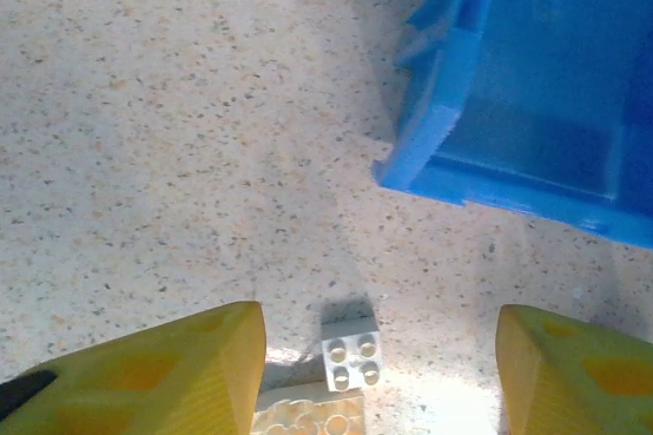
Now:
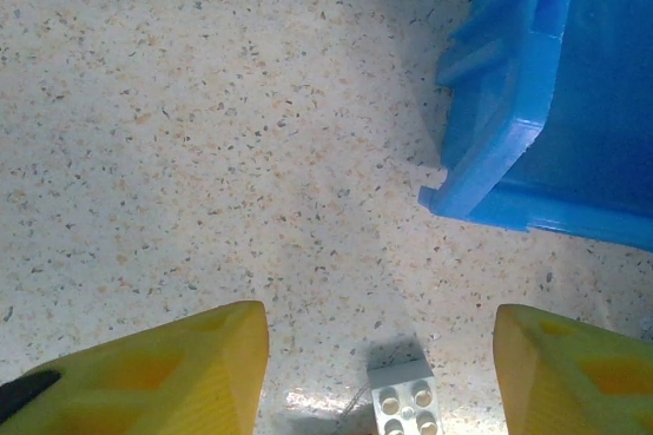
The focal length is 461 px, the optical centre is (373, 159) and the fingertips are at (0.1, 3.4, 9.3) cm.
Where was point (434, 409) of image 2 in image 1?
[378, 360]
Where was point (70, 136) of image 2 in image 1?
[48, 98]
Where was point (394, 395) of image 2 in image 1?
[342, 346]
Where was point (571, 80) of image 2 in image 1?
[517, 66]
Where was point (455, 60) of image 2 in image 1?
[405, 45]
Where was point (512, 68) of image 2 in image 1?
[439, 59]
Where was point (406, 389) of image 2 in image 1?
[353, 341]
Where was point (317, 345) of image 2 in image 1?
[276, 300]
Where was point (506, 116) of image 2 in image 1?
[430, 102]
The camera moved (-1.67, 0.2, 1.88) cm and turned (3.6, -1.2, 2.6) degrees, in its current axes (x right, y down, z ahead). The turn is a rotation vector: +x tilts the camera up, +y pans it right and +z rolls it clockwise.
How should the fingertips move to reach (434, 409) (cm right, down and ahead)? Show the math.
Match in image 1: (378, 360)
Lens distortion: small
With the camera's turn undone = (378, 360) rotated by (-3.6, 1.2, -2.6) degrees = (398, 395)
Parallax in x = 398 − 434 = -36 px
Pixels from centre = 398 − 373 = 25 px
Depth = (focal length × move right − pixels from centre × move ahead) ÷ parallax = (461 × (-1.67) − 25 × 1.88) ÷ (-36) = (-769.87 − 47) ÷ (-36) = -816.87 ÷ (-36) = 22.7 cm
Right of the camera = (x − centre x) × depth ÷ focal length = (434 − 373) × 22.7 ÷ 461 = 3.0 cm
Down from the camera = (y − centre y) × depth ÷ focal length = (409 − 159) × 22.7 ÷ 461 = 12.3 cm
Offset = (right, down, depth) − fingertips = (3.0, 12.3, 22.7) − (0.1, 3.4, 9.3) = (2.9, 8.9, 13.4) cm
Is that point where the fingertips would close? no
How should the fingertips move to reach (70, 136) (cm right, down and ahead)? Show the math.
Match in image 1: (48, 98)
Lens distortion: small
With the camera's turn undone = (48, 98) rotated by (-3.6, 1.2, -2.6) degrees = (62, 142)
Parallax in x = 62 − 70 = -8 px, too small to triangulate
Depth ≈ 21.7 cm
Right of the camera ≈ -14.5 cm
Down from the camera ≈ -1.1 cm
Offset = (right, down, depth) − fingertips = (-14.5, -1.1, 21.7) − (0.1, 3.4, 9.3) = (-14.6, -4.5, 12.4) cm
Is that point where the fingertips would close? no
